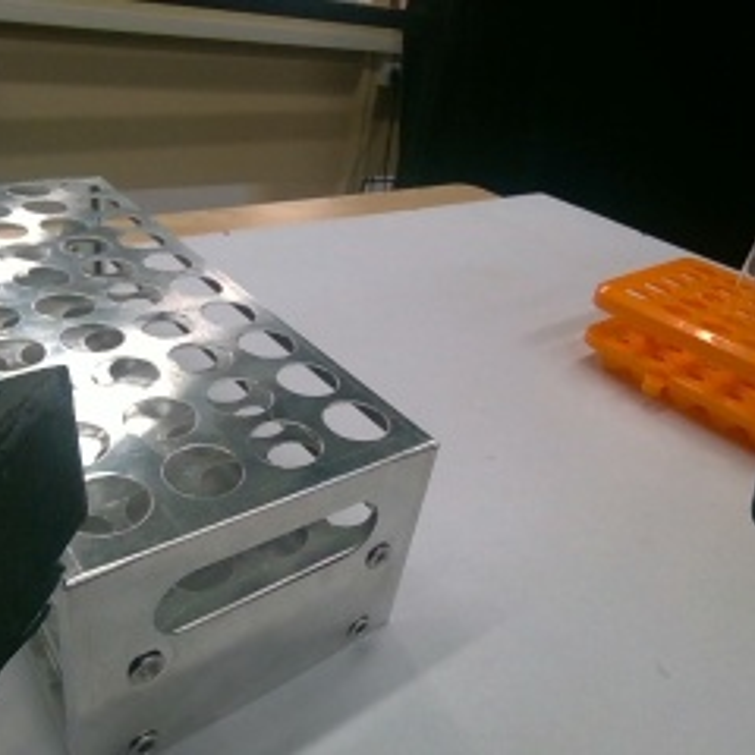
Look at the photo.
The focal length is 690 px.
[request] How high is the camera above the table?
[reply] ~17.9 centimeters
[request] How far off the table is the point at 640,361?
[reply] ~2.0 centimeters
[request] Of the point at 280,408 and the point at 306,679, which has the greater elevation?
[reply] The point at 280,408
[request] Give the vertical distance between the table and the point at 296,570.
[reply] ~4.4 centimeters
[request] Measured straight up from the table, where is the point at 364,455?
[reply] ~7.2 centimeters
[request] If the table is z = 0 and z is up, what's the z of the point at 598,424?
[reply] ~0.0 centimeters
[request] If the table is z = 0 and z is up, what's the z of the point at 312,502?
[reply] ~6.7 centimeters
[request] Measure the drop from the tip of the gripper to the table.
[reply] ~12.2 centimeters
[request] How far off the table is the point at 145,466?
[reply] ~7.4 centimeters
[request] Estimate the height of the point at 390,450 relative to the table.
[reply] ~7.2 centimeters
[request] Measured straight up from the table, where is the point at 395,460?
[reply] ~7.0 centimeters
